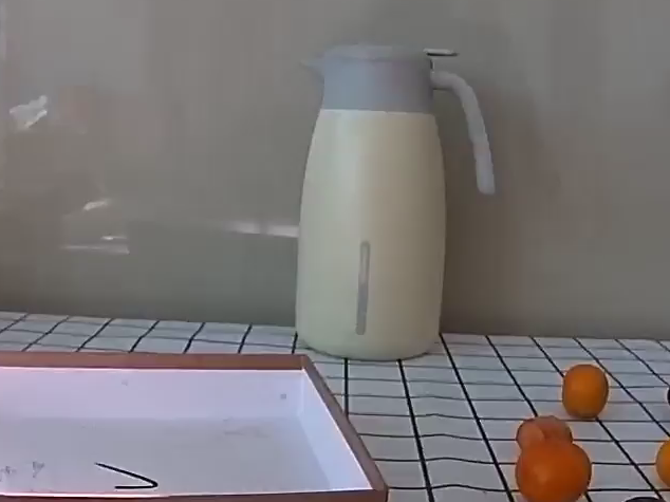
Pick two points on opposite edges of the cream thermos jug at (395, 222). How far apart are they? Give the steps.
Actual span ≈ 27.0 cm
Edge pixels: (386, 359), (408, 49)
Span in the image = √((408 − 386)² + (359 − 49)²) = 311 px
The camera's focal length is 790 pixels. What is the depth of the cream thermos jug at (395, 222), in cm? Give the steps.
Distance = focal length × actual span ÷ span in the image = 790 × 27.0 ÷ 311 = 68.6 cm
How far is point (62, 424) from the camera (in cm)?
50.7
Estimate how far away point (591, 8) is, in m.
0.739
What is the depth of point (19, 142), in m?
0.814
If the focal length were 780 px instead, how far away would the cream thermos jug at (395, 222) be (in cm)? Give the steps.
Distance = focal length × actual span ÷ span in the image = 780 × 27.0 ÷ 311 = 67.7 cm
